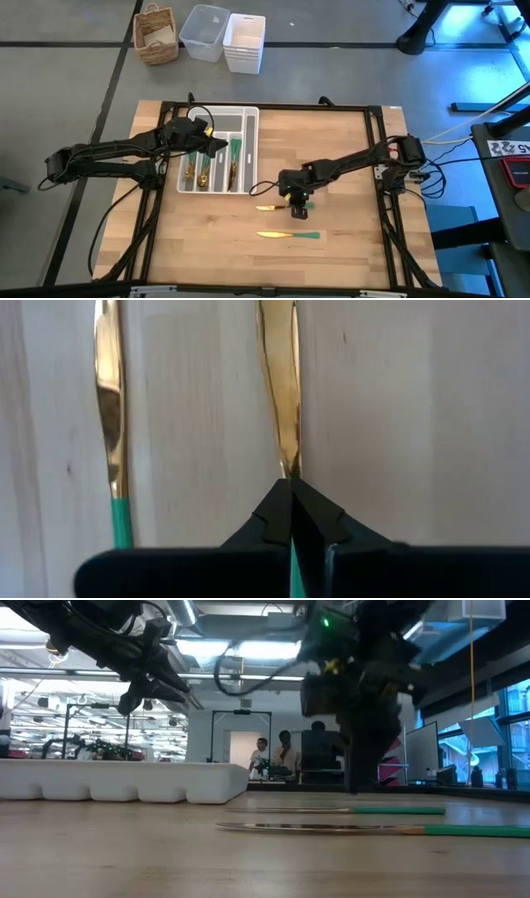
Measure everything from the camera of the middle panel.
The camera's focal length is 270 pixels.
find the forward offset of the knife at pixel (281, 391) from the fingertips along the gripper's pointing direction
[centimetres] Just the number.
2.8
